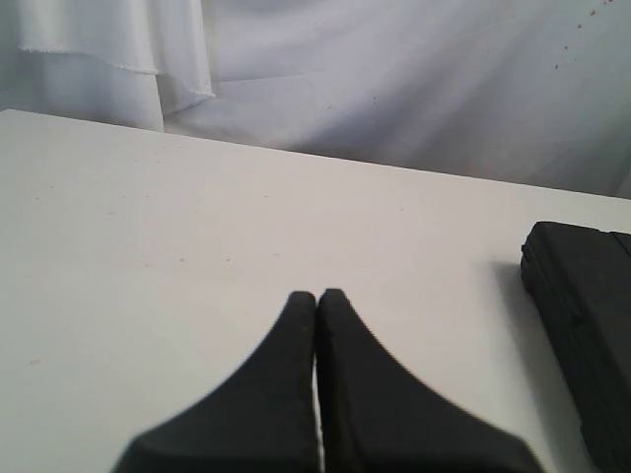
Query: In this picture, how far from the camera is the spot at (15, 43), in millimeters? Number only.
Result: 764
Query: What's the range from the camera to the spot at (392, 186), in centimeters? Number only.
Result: 63.8
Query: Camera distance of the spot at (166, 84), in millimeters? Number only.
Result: 831
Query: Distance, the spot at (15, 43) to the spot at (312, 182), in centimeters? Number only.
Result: 53.4
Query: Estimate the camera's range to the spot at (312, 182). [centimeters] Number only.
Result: 62.3
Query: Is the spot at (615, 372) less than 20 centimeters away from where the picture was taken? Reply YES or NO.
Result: NO
